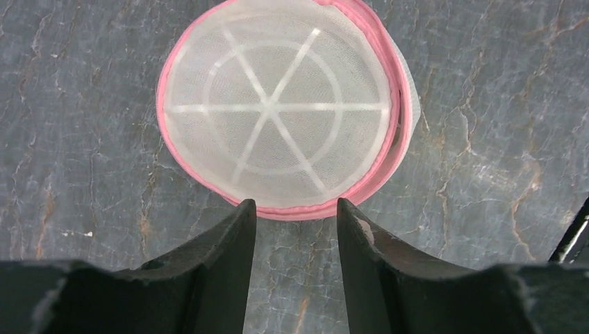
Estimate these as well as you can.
please estimate depth for the surface at 42,175
Report lengths in millimetres. Don't use digits.
two hundred ninety-three millimetres

Report the depth value at the surface at 462,30. Report lengths in millimetres. Don't use digits.
two hundred sixty-eight millimetres

Could you estimate how far the surface at 556,59 is from the camera, in millimetres? Don't use digits.
two hundred sixty-three millimetres

Between the surface at 444,88 and the surface at 263,102, which is nearer the lens?
the surface at 263,102

Estimate how far from the lens the surface at 483,264 is. Report lengths in millimetres. Don't use digits.
two hundred sixty-six millimetres

the camera and the surface at 437,247 more than 700 millimetres apart? Yes or no?
no

Now find how far the surface at 444,88 is from the surface at 556,59. Report lengths in millimetres. Don't use digits.
ninety-nine millimetres

